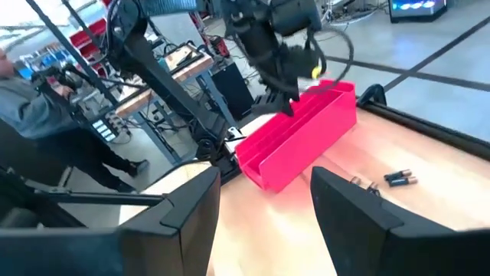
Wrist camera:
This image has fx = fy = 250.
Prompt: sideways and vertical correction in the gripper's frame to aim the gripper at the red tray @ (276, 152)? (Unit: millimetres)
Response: Shift 52mm to the right and 146mm down.

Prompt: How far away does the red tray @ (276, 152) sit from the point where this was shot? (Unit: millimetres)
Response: The depth is 490mm.

